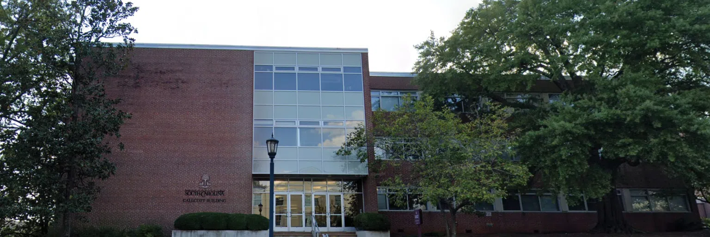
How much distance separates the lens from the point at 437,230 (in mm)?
24906

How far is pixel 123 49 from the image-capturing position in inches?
747

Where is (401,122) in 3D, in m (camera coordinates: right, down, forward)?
(1.86, 0.18, 20.48)

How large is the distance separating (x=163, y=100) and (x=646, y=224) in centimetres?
2553

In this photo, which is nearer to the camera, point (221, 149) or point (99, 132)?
point (99, 132)

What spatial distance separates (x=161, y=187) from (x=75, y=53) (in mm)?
6647

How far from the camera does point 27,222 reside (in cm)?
2019

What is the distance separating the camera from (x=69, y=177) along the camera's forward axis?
57.3ft

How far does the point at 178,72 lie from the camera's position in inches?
923

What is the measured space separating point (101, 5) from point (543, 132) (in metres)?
17.0

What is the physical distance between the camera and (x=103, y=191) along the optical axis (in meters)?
21.5

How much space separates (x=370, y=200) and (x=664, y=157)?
11.7m

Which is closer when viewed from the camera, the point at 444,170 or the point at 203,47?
the point at 444,170

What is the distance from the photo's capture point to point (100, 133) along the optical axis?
1795 centimetres

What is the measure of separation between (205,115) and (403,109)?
8.85 meters

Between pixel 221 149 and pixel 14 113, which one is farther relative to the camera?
pixel 221 149

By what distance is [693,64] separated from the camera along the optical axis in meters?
20.0

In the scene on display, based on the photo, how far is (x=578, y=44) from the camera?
19.9m

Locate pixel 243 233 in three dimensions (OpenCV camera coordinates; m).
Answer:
(-4.44, 4.58, 20.34)

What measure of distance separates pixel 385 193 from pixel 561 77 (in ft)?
31.8

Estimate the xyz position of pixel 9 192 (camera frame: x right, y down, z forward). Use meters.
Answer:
(-12.26, 2.61, 18.14)
